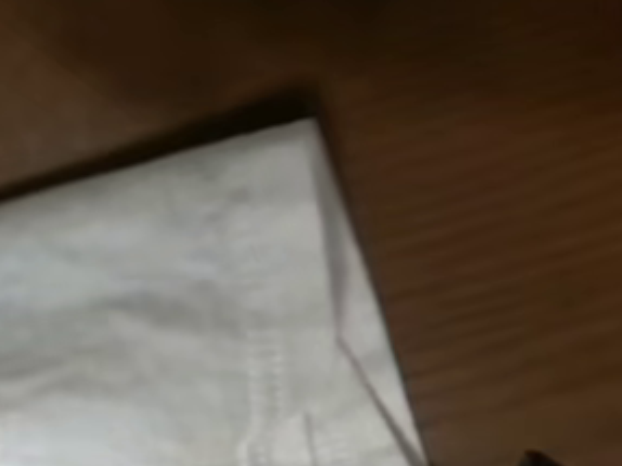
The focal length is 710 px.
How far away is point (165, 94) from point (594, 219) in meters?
0.110

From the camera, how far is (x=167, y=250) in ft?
0.561

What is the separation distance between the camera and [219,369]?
0.592 ft

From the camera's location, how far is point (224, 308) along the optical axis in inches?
6.95

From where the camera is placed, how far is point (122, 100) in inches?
6.36

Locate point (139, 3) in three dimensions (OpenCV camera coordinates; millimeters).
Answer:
(-39, -52, 157)

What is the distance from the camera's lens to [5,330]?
0.171 m

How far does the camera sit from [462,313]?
185mm

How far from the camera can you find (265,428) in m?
0.186

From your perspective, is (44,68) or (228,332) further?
(228,332)

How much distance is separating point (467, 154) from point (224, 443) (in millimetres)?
97

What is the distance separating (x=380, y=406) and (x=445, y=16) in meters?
0.099

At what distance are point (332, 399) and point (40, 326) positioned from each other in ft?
0.257

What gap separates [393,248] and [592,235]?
51 millimetres

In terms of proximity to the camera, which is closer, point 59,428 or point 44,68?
point 44,68

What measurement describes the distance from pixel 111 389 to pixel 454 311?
3.58 inches

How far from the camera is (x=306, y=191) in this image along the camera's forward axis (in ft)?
0.563

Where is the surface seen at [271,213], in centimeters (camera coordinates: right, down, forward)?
(-1.0, -0.5, 17.2)

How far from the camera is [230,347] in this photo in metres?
0.179

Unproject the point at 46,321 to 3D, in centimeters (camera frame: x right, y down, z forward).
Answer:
(-6.7, 2.2, 17.2)
